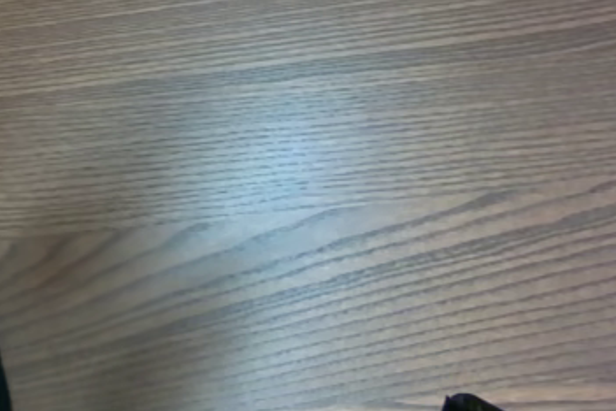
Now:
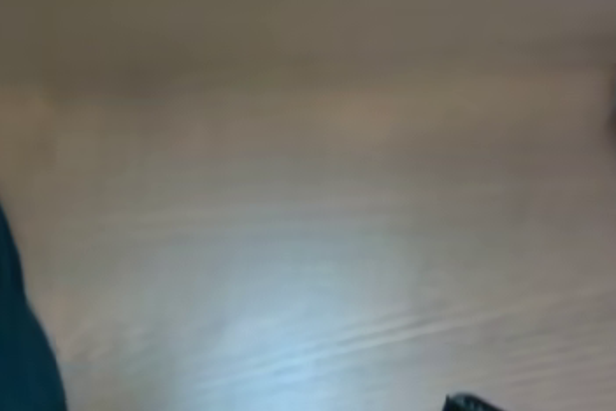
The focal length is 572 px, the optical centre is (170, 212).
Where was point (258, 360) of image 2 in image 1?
[254, 264]
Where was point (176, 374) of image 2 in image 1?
[140, 288]
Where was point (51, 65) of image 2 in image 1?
out of view
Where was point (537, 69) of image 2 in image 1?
out of view
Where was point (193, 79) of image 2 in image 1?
out of view
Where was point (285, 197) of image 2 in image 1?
[297, 13]
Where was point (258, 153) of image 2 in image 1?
out of view
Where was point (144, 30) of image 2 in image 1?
out of view
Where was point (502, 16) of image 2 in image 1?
out of view
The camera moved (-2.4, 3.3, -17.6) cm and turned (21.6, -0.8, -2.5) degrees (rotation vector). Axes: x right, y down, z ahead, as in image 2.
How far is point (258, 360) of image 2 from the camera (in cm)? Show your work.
Same point in image 1: (254, 264)
Lens distortion: small
With the camera's turn undone = (254, 264) rotated by (-21.6, 0.8, 2.5) degrees = (265, 506)
Shift in y = 506 - 360 = 146 px
Pixels from centre = 506 - 212 = 294 px
Depth = (focal length * move down - pixels from centre * move ahead) / shift = (572 * 3.3 - 294 * (-17.6)) / 146 = (1887.6 - (-5174.4)) / 146 = 7062 / 146 = 48.4 cm
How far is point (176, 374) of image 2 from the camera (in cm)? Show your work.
Same point in image 1: (140, 288)
Lens distortion: small
With the camera's turn undone = (140, 288) rotated by (-21.6, 0.8, 2.5) degrees = (136, 530)
Shift in y = 530 - 374 = 156 px
Pixels from centre = 530 - 212 = 318 px
Depth = (focal length * move down - pixels from centre * move ahead) / shift = (572 * 3.3 - 318 * (-17.6)) / 156 = (1887.6 - (-5596.8)) / 156 = 7484.4 / 156 = 48.0 cm
